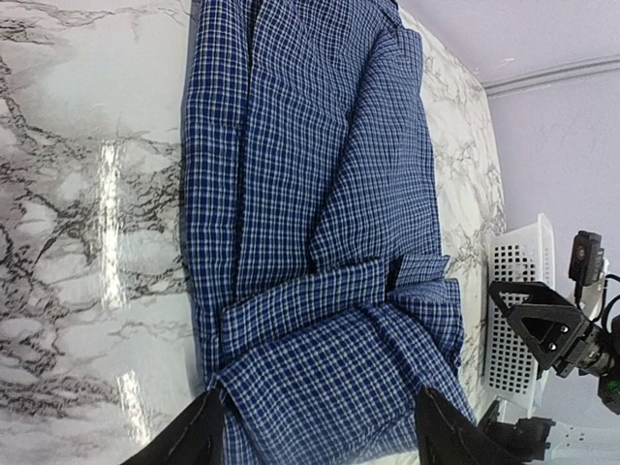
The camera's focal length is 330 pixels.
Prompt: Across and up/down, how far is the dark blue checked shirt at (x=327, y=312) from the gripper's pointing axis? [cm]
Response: Move 0.6 cm right and 3.8 cm down.

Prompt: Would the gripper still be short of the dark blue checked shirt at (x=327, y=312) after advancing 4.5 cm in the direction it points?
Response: Yes

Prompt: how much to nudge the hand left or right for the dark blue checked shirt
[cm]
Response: It's 0.6 cm right.

